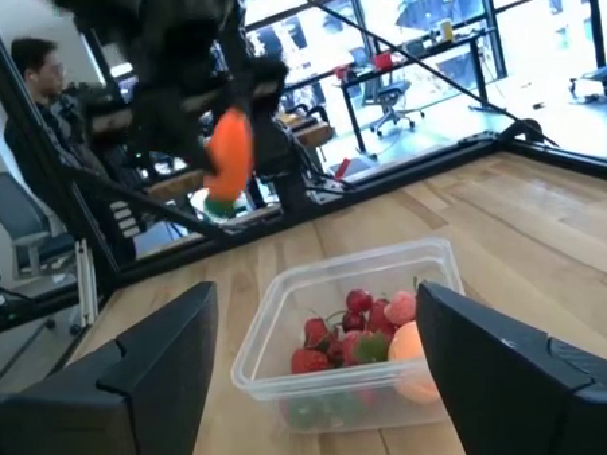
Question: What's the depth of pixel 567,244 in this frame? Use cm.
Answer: 45.4 centimeters

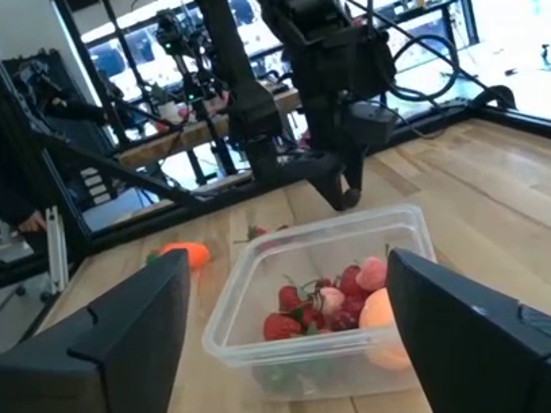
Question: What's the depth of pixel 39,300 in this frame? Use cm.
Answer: 66.6 centimeters

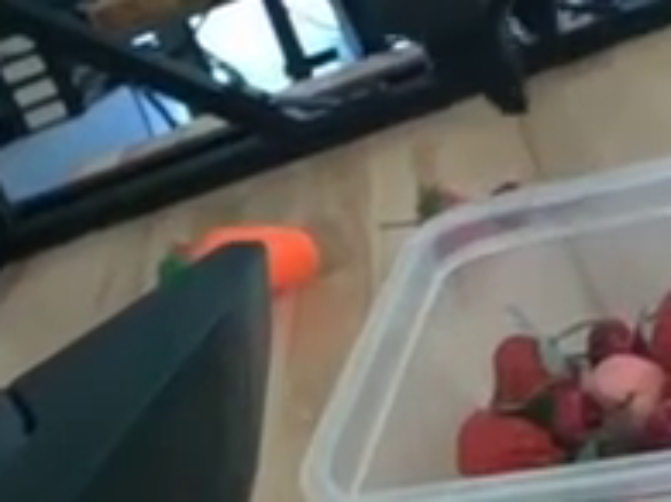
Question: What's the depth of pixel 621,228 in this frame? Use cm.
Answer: 42.6 centimeters

